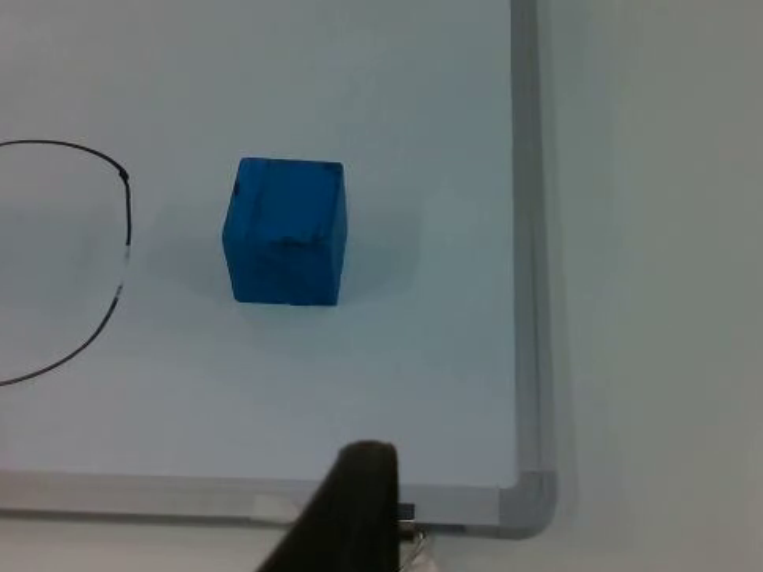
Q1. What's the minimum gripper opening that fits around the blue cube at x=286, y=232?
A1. Something like 0.058 m.

